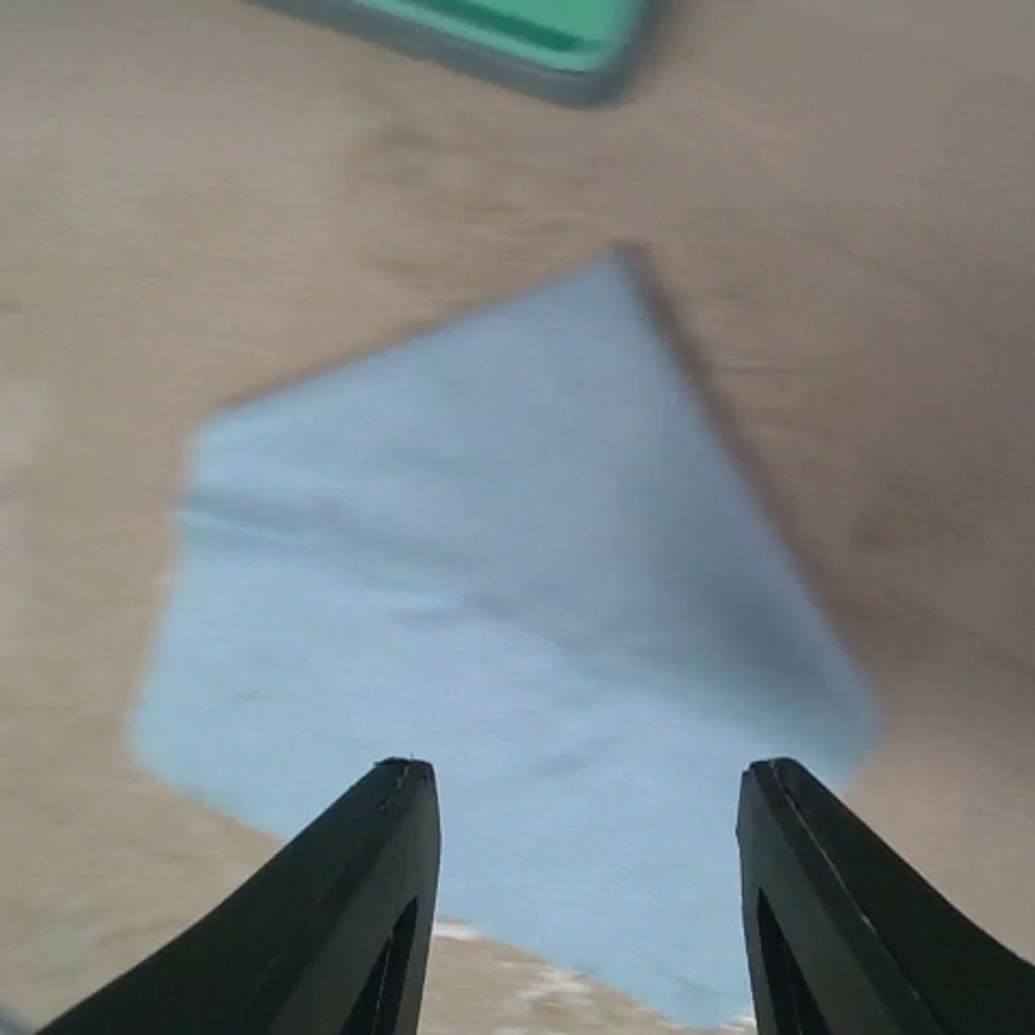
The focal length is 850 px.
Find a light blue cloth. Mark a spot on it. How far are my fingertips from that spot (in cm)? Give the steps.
Where the fingertips would meet: pixel (590, 806), depth ≈ 9.6 cm
Light blue cloth: pixel (481, 550), depth ≈ 16.3 cm
Forward = object depth - fingertip depth = 16.3 - 9.6 = 6.7 cm
Right of the fingertips ≈ -2.0 cm
Down from the fingertips ≈ -2.6 cm
Straight-line distance = √(forward² + right² + down²) = √(6.7² + (-2.0)² + (-2.6)²) = 7.5 cm
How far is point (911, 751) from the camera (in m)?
0.149
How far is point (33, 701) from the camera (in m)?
0.186
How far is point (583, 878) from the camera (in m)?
0.162
